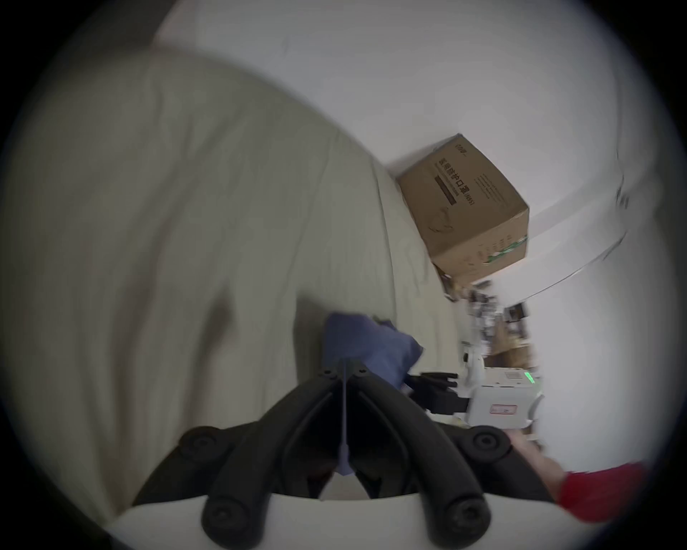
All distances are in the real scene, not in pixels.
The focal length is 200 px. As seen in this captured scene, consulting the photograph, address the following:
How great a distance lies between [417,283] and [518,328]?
2.764 m

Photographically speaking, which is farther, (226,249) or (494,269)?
(494,269)

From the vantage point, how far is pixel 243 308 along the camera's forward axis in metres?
0.160

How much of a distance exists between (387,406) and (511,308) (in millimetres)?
3120

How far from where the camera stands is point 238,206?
0.656 ft

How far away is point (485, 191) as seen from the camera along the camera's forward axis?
0.707 metres

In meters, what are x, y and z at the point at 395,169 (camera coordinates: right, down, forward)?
(0.306, -0.627, 1.067)

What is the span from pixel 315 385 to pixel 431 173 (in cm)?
115.4

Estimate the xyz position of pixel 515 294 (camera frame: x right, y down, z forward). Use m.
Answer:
(2.423, 0.261, 2.197)

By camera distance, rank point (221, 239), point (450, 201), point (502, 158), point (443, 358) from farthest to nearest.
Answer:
point (502, 158), point (450, 201), point (443, 358), point (221, 239)

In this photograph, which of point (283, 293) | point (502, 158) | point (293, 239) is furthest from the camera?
point (502, 158)

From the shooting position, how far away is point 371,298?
0.321m

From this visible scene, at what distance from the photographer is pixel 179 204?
14.5 centimetres

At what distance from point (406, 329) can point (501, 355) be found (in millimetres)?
2211

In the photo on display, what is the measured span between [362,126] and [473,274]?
0.974 meters

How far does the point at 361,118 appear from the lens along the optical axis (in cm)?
77.9

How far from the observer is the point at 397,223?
0.630 m

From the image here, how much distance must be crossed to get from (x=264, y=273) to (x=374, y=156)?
1.047 meters

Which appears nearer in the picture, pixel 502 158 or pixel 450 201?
pixel 450 201

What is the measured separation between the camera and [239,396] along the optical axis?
4.84 inches

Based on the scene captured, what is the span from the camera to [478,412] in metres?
0.187

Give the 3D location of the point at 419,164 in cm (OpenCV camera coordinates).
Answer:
(44.0, -64.7, 101.3)

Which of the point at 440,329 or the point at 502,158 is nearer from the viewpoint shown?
the point at 440,329
